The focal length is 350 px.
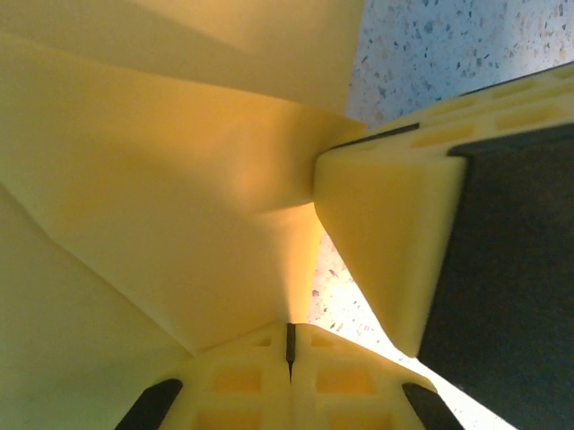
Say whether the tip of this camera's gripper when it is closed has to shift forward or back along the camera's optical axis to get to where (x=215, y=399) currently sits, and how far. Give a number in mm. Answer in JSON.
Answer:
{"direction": "back", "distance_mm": 35}

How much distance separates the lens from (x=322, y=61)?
83 mm

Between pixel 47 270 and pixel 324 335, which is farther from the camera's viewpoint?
pixel 324 335

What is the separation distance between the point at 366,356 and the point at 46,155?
6.9 centimetres

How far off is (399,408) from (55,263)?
0.06 meters

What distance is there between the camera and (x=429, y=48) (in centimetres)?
10.2

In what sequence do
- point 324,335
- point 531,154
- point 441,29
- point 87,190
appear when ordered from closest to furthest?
point 531,154 → point 87,190 → point 324,335 → point 441,29

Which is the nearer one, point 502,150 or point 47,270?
point 502,150

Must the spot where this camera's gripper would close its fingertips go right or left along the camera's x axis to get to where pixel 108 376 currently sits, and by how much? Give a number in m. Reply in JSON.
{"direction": "left", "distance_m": 0.038}

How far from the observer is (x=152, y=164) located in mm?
65

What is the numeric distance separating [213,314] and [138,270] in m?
0.02

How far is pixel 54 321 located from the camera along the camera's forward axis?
63 mm

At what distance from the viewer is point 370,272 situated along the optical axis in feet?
0.21

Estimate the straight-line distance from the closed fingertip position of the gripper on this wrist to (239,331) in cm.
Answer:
1.6

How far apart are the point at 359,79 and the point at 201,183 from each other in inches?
1.97

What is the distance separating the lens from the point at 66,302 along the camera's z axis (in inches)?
2.48

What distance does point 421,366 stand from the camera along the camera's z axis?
138mm

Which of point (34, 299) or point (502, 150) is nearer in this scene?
point (502, 150)

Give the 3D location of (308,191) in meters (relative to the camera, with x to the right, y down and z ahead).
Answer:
(0.005, -0.006, 0.086)

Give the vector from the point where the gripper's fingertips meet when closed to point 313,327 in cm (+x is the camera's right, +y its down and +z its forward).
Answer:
(0.5, -0.6, -0.7)

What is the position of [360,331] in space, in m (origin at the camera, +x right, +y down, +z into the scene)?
(0.024, 0.038, 0.112)

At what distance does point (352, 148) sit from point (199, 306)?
4.8 cm

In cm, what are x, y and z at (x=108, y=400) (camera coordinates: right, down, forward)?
(-3.7, 3.9, 7.2)

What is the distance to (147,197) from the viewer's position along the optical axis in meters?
0.07

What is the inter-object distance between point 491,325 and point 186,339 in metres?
0.06

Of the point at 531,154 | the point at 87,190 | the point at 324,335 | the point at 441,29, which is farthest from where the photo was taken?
the point at 441,29

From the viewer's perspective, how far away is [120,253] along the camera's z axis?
6.6 cm
